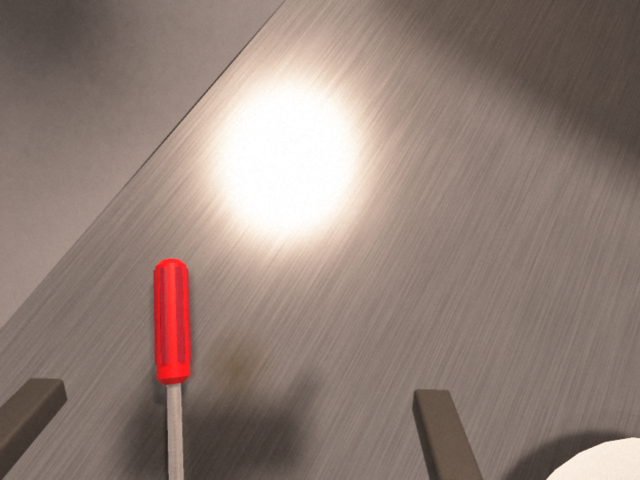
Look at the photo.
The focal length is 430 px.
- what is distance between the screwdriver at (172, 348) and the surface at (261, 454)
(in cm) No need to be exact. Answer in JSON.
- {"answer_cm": 7}
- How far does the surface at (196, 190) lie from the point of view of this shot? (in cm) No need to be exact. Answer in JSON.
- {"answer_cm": 25}
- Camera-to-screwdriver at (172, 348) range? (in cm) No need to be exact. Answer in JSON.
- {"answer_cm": 21}
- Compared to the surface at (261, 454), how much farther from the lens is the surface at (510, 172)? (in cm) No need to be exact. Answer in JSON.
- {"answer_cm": 8}
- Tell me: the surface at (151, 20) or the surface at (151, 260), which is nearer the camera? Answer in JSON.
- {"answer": "surface at (151, 260)"}
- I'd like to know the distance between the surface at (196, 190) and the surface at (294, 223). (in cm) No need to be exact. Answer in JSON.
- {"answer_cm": 6}
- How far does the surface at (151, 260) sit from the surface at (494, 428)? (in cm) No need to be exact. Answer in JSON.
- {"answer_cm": 21}
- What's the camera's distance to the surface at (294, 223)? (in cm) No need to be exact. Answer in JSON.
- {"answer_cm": 26}
